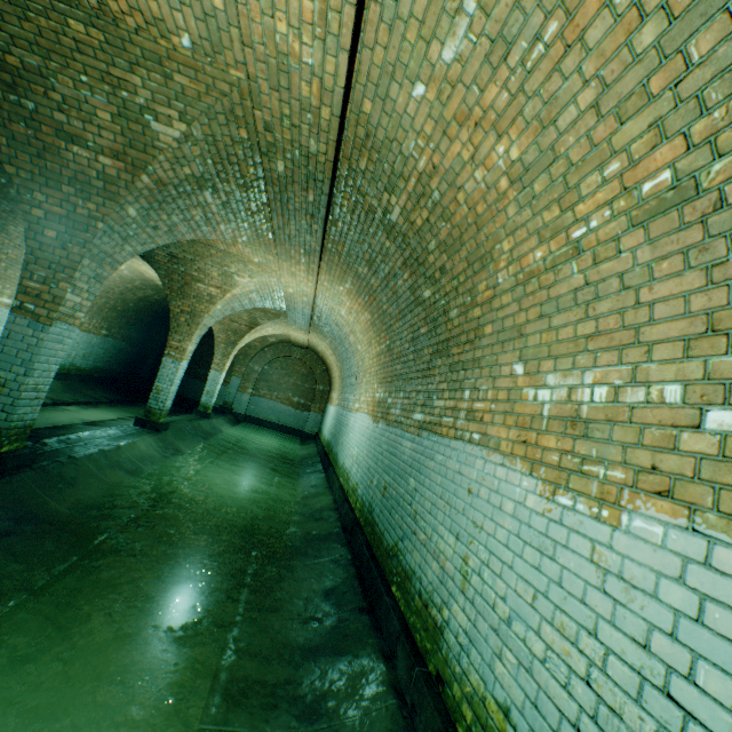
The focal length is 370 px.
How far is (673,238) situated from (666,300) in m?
0.26

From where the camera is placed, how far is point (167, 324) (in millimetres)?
18422

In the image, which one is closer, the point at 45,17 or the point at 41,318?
the point at 45,17

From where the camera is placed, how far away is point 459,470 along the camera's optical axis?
3125 millimetres

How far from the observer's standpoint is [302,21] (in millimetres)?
2459

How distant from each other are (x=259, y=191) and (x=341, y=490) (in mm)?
5696

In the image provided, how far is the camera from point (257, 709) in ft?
8.50

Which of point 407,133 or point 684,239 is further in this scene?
point 407,133

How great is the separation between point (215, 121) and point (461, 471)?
4131 mm

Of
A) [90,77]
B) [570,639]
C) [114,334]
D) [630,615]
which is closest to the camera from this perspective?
[630,615]

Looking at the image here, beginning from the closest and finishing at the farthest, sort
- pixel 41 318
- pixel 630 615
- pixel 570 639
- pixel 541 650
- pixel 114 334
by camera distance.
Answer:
pixel 630 615 → pixel 570 639 → pixel 541 650 → pixel 41 318 → pixel 114 334

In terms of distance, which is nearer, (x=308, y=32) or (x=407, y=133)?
(x=308, y=32)

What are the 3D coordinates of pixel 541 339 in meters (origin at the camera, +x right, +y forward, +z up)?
(1.15, 2.40, 0.18)

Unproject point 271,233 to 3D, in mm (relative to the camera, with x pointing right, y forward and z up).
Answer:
(-1616, 6270, 2263)

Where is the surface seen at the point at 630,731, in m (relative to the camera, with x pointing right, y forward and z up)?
(0.95, 1.32, -1.32)

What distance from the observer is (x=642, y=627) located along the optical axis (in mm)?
1383

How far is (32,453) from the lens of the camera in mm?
4672

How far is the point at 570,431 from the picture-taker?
2.00 m

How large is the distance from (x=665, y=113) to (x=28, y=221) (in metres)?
5.98

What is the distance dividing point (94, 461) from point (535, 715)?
6580 millimetres

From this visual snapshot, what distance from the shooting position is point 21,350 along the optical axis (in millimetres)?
4352

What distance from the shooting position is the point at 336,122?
326cm

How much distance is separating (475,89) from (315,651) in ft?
14.8
